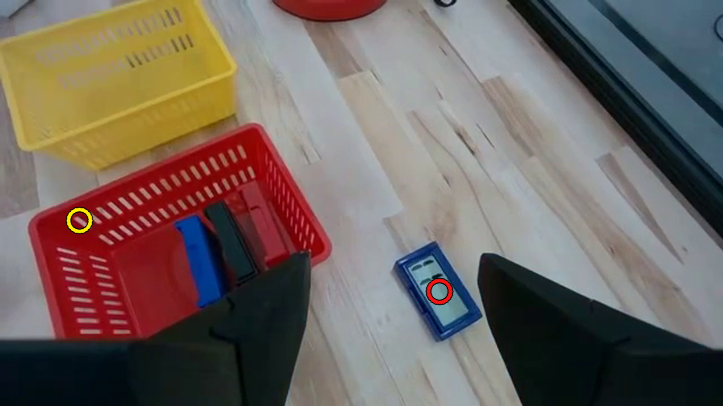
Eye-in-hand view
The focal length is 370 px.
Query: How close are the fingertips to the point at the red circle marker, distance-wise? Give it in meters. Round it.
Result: 0.16 m.
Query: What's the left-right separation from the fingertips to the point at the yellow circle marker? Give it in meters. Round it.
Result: 0.19 m to the left.
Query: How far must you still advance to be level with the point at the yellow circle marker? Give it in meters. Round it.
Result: 0.12 m.
